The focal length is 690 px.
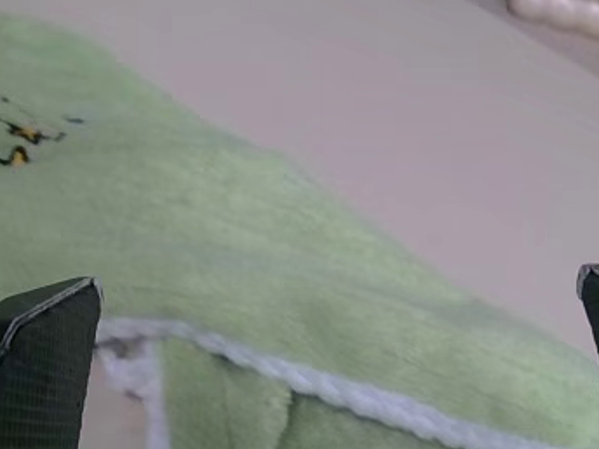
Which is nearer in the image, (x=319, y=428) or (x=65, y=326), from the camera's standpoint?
(x=65, y=326)

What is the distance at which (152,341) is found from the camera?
0.21m

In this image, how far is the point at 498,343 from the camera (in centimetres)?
24.0

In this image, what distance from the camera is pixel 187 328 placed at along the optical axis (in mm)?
218

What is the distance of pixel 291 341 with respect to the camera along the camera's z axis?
222 millimetres

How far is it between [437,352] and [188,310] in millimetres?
84

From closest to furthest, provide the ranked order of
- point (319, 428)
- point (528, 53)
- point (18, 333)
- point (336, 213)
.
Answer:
point (18, 333) → point (319, 428) → point (336, 213) → point (528, 53)

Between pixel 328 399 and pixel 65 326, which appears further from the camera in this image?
pixel 328 399

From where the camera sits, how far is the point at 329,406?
207mm

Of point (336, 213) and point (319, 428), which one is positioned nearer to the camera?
point (319, 428)

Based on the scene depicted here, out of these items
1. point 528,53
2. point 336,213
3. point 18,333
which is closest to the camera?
point 18,333

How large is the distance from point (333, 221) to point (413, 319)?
56 millimetres

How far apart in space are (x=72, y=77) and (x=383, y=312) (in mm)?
190

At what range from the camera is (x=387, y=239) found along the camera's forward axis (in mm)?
278

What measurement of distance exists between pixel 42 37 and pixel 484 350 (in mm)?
257

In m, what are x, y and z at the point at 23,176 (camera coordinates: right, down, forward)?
(-0.101, -0.017, 0.249)

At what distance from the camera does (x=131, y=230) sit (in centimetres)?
24.2

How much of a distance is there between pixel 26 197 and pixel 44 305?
172 mm

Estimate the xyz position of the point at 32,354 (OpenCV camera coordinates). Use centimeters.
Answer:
(-3.0, 1.5, 7.6)

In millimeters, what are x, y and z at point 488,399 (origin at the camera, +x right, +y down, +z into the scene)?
(61, 56, 220)

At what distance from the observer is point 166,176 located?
26.0 centimetres

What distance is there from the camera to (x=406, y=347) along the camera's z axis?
22.8cm

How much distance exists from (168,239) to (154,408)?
6.8 cm
